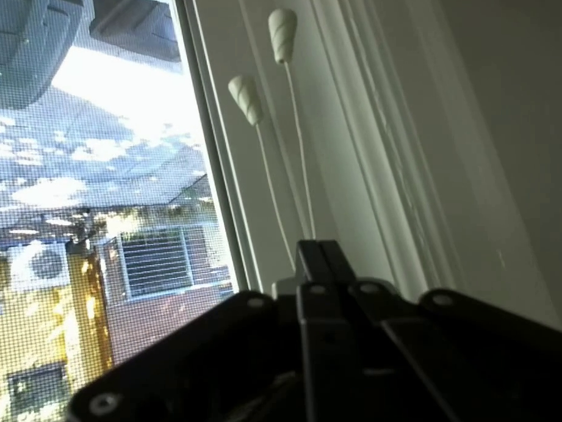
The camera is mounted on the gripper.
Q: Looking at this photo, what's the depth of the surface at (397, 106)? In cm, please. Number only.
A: 24.8
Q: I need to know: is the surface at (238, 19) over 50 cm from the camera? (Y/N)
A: N
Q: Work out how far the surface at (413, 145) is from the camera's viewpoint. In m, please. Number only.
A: 0.245
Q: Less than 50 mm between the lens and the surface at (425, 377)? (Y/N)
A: N
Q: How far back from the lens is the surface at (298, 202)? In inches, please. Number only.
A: 9.5
